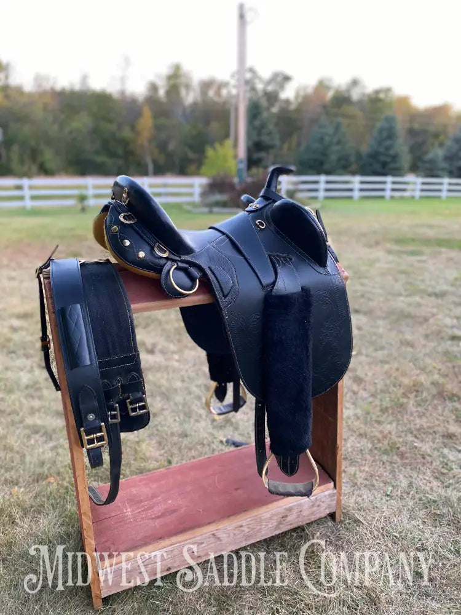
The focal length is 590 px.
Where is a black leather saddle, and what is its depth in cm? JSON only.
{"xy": [251, 304], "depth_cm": 142.4}
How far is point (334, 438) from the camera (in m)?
1.733
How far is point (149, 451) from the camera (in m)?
2.116
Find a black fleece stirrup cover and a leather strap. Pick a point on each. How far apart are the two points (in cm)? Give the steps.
Black fleece stirrup cover: at (288, 371), depth ≈ 142.2 cm
Leather strap: at (43, 321), depth ≈ 141.4 cm
Offset across the image ≈ 59.9 cm
Depth offset = 142.2 − 141.4 = 0.8 cm
Straight-line distance = √(offset across the image² + depth offset²) = √(59.9² + 0.8²) = 59.9 cm
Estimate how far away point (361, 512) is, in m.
1.785
